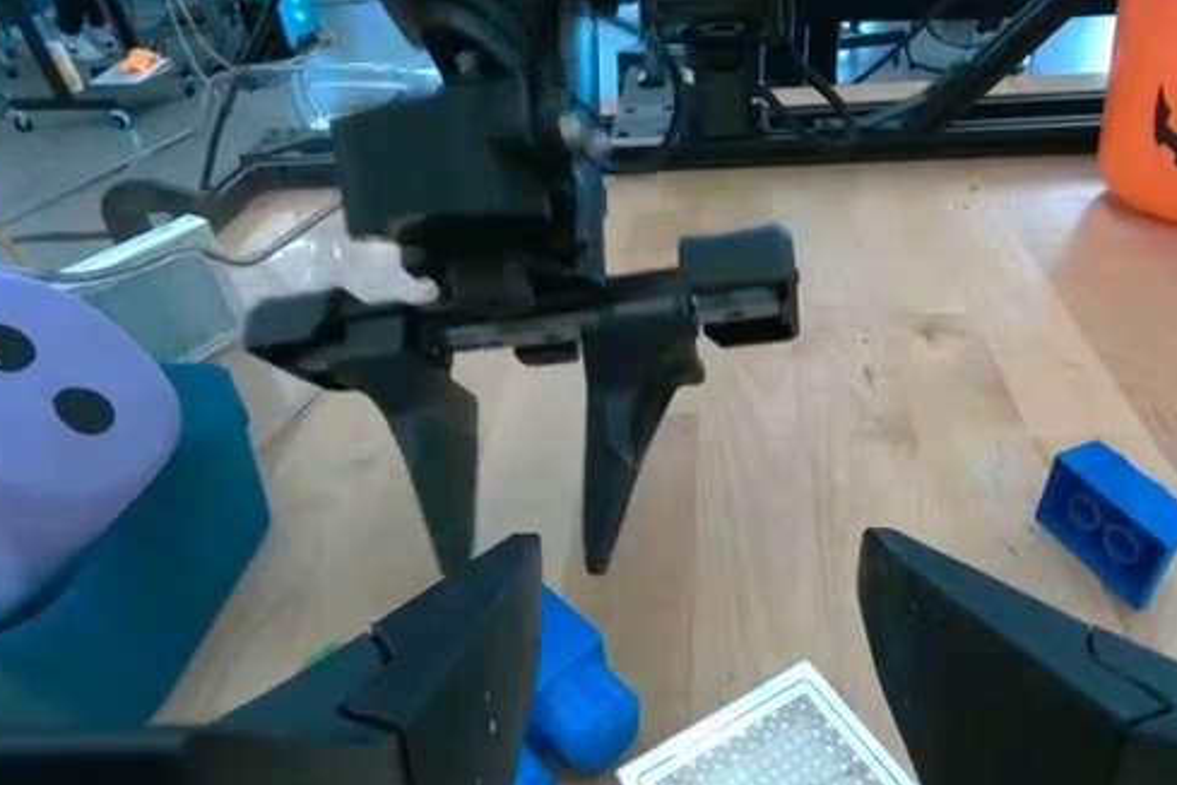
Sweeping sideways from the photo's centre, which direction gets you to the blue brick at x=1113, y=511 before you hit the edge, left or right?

Right.

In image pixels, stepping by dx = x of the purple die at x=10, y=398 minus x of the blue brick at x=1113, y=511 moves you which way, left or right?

Left.

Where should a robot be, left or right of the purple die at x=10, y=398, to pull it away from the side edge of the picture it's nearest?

Right.

